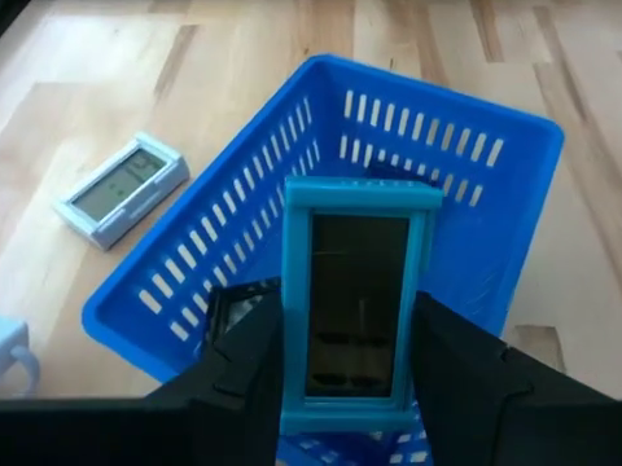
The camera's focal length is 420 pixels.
From the camera's viewpoint, the closer of the spot at [55, 35] and the blue tray at [437, 168] is the blue tray at [437, 168].
Measured point to point, the white clock at [123, 192] and the blue tray at [437, 168] are 0.157 metres apart.
The Euclidean distance from the spot at [253, 70] to the spot at [0, 388] measures 0.227 metres.
